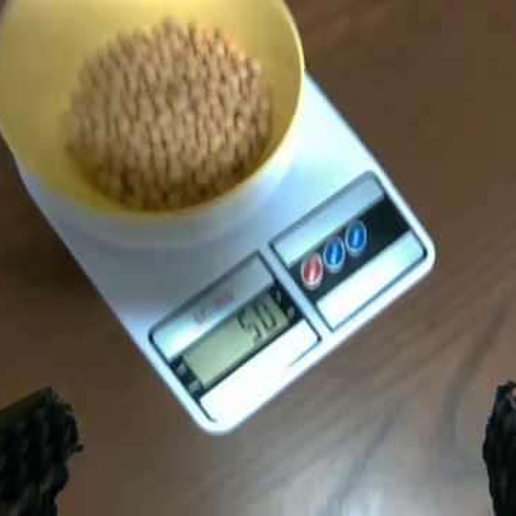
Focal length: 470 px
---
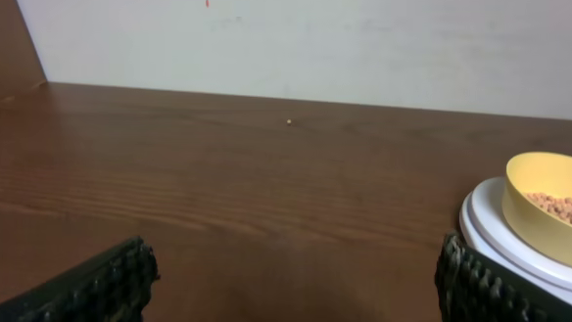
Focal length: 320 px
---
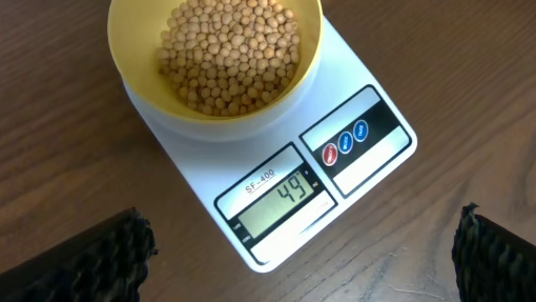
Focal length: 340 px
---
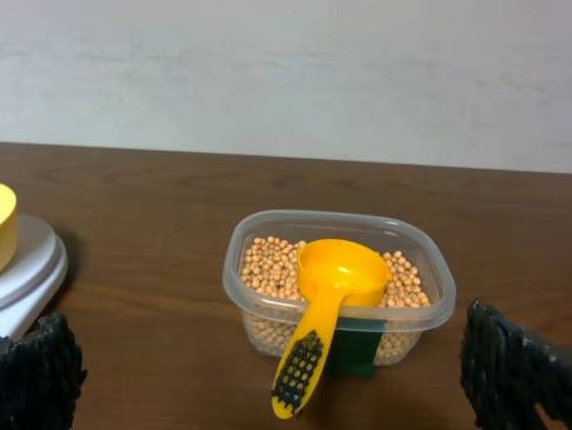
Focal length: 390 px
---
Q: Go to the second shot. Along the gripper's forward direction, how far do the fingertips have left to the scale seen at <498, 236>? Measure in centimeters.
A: 14.7
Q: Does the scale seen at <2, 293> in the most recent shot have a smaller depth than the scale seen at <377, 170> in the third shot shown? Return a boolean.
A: false
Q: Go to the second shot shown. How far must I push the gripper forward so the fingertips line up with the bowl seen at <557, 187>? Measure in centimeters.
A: 19.8
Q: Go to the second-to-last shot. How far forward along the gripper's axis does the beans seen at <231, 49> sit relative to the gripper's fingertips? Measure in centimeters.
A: 14.8
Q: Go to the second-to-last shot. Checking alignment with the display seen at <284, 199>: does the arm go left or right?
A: left
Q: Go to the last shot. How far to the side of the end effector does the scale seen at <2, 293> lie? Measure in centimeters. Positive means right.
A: -19.7
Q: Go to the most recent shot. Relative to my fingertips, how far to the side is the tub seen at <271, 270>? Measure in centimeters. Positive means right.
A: 0.7
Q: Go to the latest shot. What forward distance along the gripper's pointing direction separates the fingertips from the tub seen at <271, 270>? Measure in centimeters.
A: 18.4
